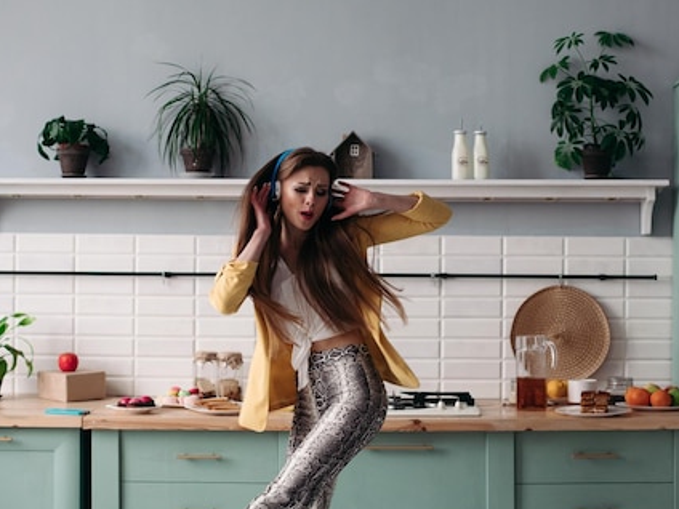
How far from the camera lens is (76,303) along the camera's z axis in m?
4.65

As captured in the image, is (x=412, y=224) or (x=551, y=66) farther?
(x=551, y=66)

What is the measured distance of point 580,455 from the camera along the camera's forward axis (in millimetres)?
4064

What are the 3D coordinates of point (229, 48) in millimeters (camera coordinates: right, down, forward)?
(-436, -817, 4669)

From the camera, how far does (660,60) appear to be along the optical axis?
4682 millimetres

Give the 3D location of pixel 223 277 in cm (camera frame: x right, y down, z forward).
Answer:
(-33, 7, 335)

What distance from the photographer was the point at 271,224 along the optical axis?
3.46m

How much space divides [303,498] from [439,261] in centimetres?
164

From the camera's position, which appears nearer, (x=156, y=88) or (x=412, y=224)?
(x=412, y=224)

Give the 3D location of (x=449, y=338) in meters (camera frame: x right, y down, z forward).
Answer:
(0.43, 0.33, 4.63)

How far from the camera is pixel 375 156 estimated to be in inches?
183

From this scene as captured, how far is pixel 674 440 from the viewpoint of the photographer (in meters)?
4.09

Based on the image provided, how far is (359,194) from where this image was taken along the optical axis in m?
3.49

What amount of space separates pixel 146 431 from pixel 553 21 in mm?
2239

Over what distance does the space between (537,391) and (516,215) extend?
0.78 meters

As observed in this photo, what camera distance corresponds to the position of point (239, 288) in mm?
3327

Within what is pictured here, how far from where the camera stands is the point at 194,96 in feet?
15.1

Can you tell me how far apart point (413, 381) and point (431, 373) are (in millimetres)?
1050

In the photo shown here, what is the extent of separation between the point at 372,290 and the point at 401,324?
3.63 ft

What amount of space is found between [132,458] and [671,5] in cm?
272
